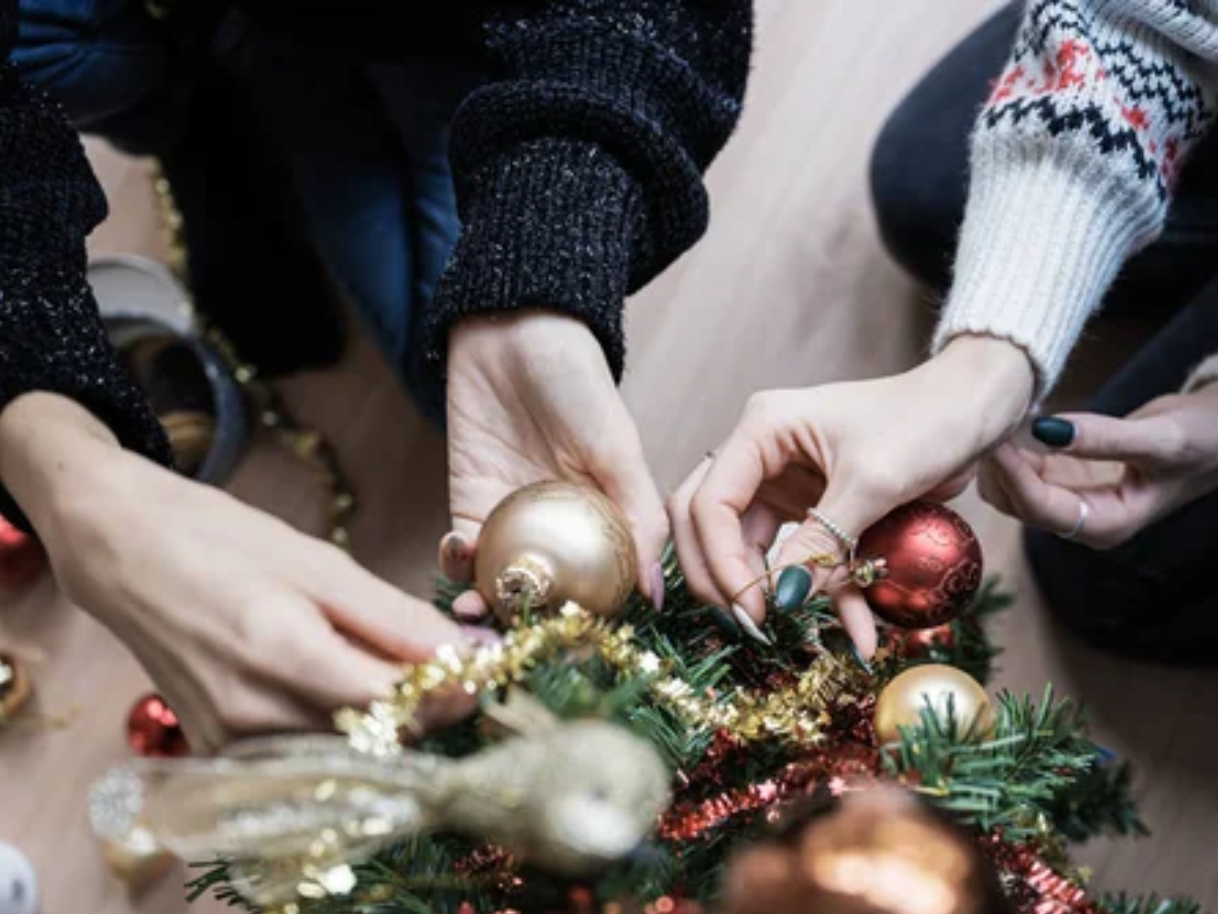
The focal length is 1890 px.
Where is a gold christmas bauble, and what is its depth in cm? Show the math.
Position in the image: (555, 553)
Edge pixels: (478, 553), (635, 550)
Span in pixels = √((635 - 478)² + (553 - 550)²) = 157 px
Real span ≈ 6.0 cm
Distance = focal length · real span / span in pixels = 1890 · 6.0 / 157 = 72.2 cm
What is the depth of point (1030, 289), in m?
0.88
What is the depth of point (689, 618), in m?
0.82
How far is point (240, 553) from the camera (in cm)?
73.0
